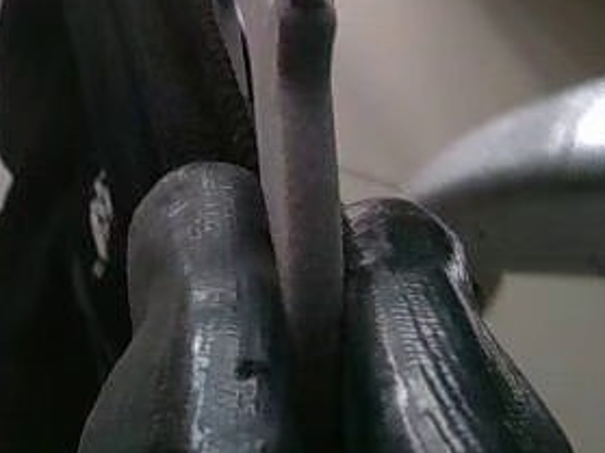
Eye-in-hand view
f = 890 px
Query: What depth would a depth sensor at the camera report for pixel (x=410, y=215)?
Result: Roughly 8.1 centimeters.
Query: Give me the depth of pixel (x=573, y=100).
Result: Roughly 47.8 centimeters.
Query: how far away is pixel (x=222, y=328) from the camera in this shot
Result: Roughly 6.8 centimeters.
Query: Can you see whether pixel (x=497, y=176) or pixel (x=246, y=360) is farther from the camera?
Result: Pixel (x=497, y=176).
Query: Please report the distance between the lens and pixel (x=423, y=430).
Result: Roughly 6.3 centimeters.
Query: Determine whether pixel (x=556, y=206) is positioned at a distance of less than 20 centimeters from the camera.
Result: No.
